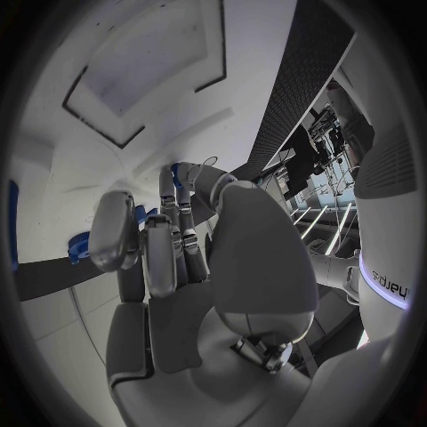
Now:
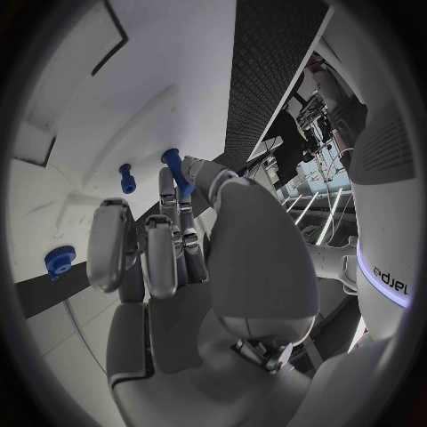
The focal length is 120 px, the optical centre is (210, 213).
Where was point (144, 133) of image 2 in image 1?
[198, 139]
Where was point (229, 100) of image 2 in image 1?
[261, 120]
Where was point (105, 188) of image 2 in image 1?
[151, 180]
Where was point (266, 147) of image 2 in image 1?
[279, 158]
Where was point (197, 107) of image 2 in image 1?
[239, 124]
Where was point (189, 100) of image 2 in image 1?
[235, 119]
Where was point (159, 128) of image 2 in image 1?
[210, 137]
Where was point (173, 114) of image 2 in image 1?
[222, 127]
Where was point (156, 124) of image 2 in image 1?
[209, 133]
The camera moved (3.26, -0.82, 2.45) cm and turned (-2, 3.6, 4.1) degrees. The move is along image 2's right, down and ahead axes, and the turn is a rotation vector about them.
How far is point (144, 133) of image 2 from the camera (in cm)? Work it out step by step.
Same point in image 1: (198, 139)
Lens distortion: too large to triangulate
Estimated depth ~ 8.3 cm
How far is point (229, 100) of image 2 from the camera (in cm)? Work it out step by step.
Same point in image 1: (261, 120)
Lens distortion: too large to triangulate
Estimated depth ~ 11.2 cm
